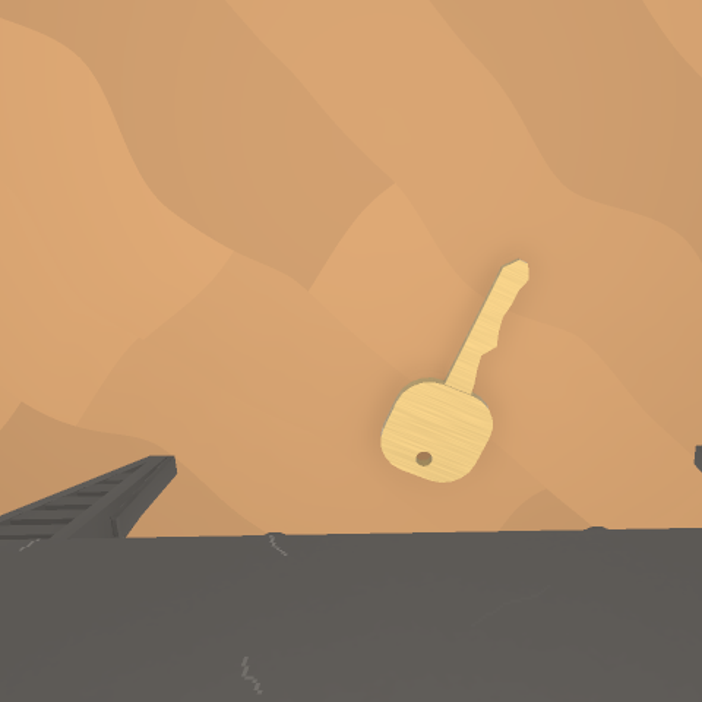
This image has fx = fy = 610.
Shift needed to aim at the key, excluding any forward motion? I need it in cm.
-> right 0.5 cm and up 0.3 cm
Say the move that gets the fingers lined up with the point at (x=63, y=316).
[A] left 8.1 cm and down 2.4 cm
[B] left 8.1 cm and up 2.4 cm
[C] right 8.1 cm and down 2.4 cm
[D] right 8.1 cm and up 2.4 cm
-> B
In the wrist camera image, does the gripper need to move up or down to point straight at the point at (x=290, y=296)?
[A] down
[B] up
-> B
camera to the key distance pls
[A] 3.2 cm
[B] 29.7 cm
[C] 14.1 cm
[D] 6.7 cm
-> C
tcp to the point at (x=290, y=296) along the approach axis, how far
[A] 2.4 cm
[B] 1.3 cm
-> A
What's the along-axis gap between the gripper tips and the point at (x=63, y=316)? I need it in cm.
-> 2.1 cm
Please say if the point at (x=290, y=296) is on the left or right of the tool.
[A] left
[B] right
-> A
